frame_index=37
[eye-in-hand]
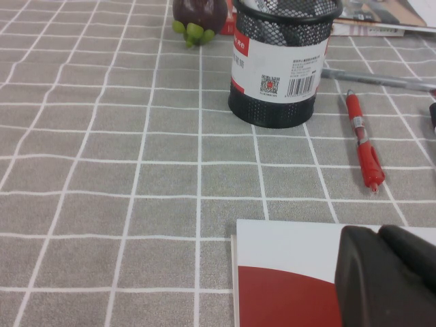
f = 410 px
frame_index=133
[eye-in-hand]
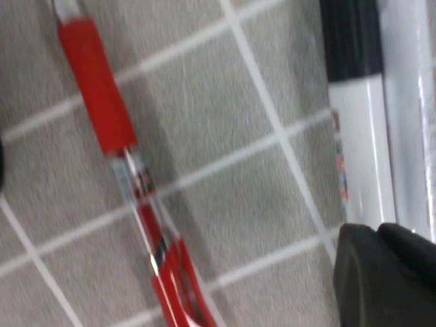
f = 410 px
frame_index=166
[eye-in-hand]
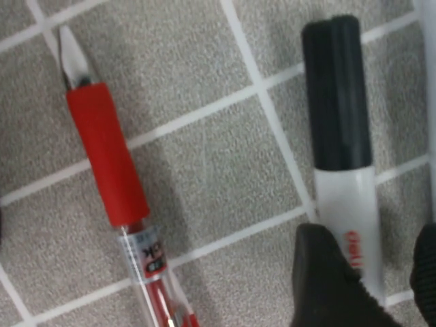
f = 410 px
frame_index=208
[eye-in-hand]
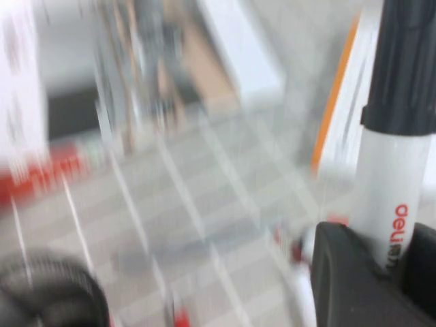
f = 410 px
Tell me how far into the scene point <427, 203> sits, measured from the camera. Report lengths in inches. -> Approximately 15.1 inches.
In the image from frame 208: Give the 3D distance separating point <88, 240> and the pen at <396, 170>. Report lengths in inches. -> About 13.4 inches apart.
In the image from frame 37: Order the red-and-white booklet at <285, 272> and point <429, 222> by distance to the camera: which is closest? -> The red-and-white booklet at <285, 272> is nearer.
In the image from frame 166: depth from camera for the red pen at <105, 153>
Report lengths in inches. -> The red pen at <105, 153> sits about 4.4 inches away.
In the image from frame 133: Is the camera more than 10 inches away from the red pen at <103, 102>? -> No
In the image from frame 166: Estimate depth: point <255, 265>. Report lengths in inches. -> About 5.1 inches from the camera.
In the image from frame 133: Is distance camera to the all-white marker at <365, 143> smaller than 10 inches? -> Yes
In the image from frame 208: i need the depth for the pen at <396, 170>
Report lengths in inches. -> Estimated at 3.7 inches.
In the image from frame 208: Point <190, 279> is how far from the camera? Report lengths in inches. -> It's roughly 14.1 inches from the lens.
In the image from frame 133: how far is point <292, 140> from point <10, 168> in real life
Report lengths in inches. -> Straight line: 3.8 inches.
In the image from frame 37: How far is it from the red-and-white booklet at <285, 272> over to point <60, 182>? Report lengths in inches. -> It comes to 7.0 inches.
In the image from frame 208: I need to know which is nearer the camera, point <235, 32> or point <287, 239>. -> Looks like point <287, 239>.
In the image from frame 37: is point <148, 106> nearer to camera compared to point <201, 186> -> No
